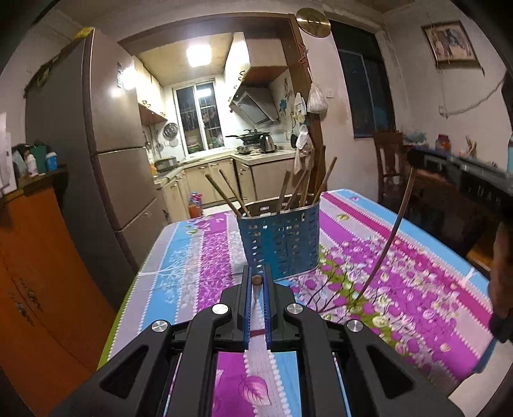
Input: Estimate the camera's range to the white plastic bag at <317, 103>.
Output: 128.3cm
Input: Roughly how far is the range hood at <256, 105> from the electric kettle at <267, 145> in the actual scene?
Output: 64.9cm
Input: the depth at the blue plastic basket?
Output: 34.2cm
